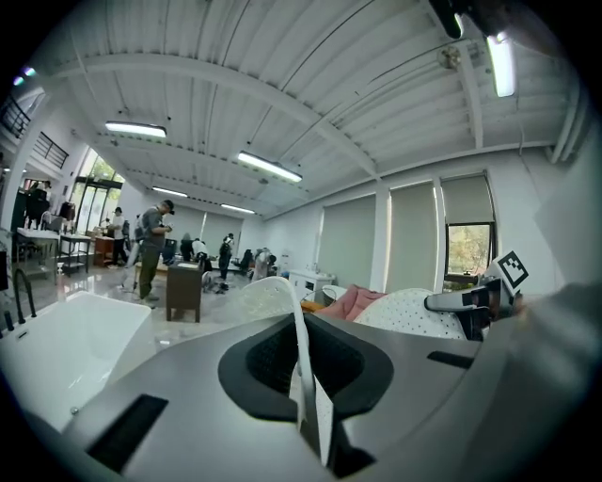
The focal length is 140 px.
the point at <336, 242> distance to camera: 3.299 m.
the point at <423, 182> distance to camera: 1.884 m.
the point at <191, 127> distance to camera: 1.645 m.
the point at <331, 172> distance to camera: 2.822 m.
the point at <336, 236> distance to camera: 3.329 m.
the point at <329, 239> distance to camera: 3.471 m.
